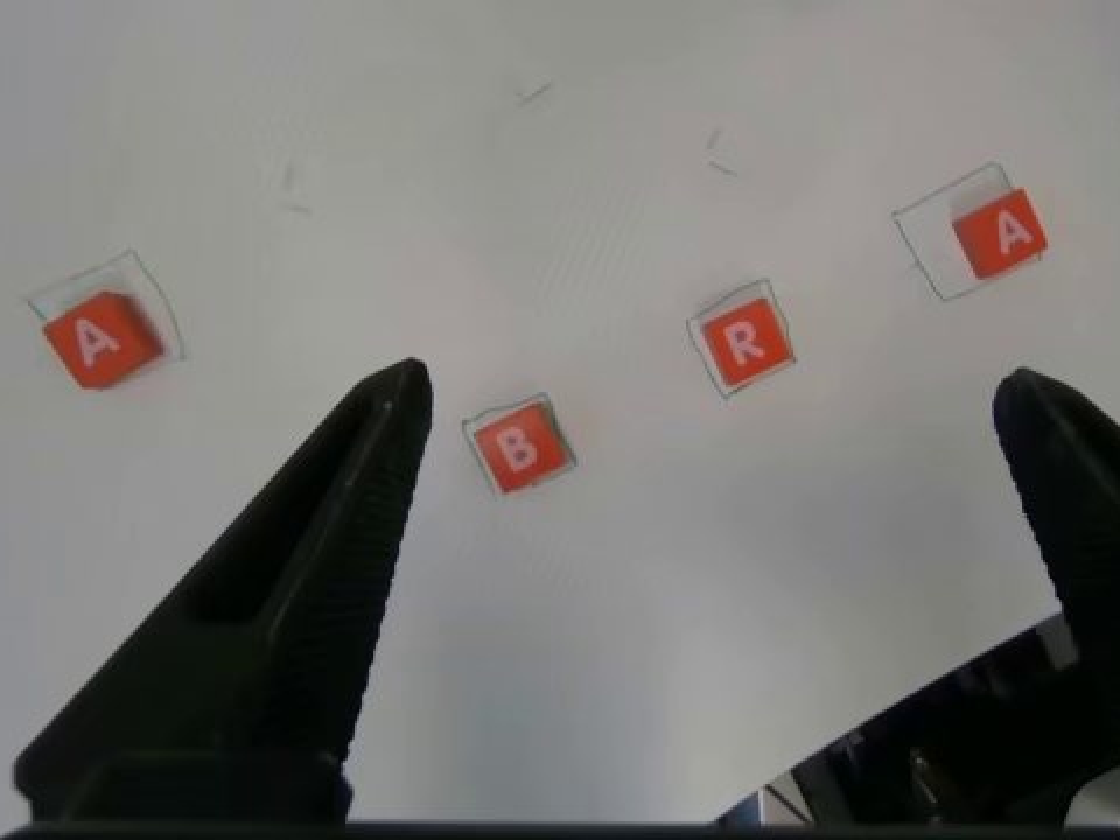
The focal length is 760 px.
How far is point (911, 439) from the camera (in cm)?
34.7
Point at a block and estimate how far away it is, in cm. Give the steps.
Pixel: (99, 337)
Edge pixels: (81, 305), (128, 377)
Size in the image = √((128 - 81)² + (377 - 305)²) = 86 px
Actual size ≈ 3.4 cm
Depth = focal length × actual size / size in the image = 760 × 3.4 / 86 = 30.0 cm
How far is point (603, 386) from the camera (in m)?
0.34
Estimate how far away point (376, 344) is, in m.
0.33
